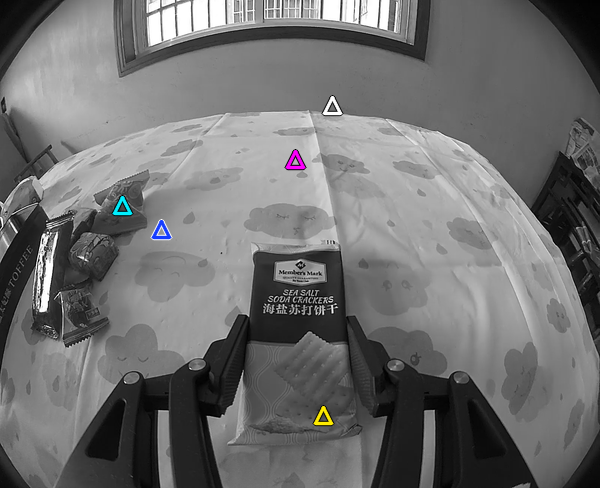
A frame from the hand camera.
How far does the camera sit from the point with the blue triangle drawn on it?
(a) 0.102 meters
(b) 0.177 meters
b
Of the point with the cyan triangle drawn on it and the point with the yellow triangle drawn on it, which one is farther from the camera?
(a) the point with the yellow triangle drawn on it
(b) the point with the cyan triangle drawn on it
b
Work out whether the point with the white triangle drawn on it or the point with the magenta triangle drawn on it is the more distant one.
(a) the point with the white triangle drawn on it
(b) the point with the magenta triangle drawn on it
a
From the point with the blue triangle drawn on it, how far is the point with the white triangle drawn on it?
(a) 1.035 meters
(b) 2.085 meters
a
